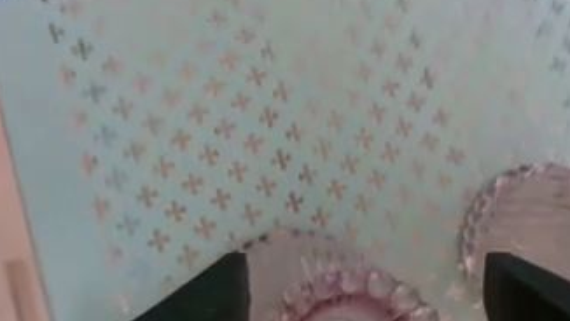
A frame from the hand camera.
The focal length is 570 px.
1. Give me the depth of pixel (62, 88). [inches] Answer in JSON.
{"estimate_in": 8.0}
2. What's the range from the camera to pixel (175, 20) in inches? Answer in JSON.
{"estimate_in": 8.3}
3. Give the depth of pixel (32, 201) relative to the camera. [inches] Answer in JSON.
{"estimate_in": 7.6}
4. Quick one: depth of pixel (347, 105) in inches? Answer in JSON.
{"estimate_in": 8.4}
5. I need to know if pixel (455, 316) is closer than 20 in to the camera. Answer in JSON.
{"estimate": true}
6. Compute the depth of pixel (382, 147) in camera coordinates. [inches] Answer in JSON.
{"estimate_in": 8.4}
